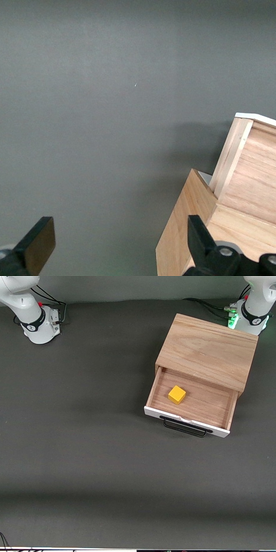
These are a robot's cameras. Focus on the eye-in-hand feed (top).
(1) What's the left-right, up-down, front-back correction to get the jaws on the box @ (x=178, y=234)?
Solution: 10.3 cm right, 17.1 cm down, 33.5 cm forward
